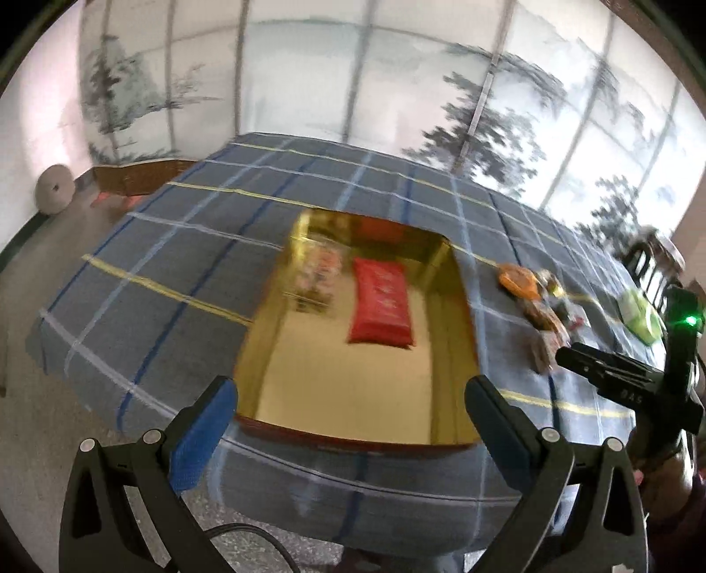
How far into the scene is pixel <303, 176>, counting from the camera? No need to be exact. Reply in plain English.
It's roughly 451 mm from the lens.
Need depth of pixel <444, 327> from the camera. No need to be exact. Reply in plain English.
It's about 272 mm away.
Compute the norm of the vector from pixel <338, 518> to pixel <303, 176>. No need to be exact. Reply in plain English.
About 492 mm, straight-line.
Measure the straight-line distance from pixel <373, 219> to pixel <444, 327>. No need to be exact. Reply in plain English.
Best guess: 142 mm.
depth from camera for pixel <165, 175>
No need to be exact. Reply in plain English.
1218 mm or so.
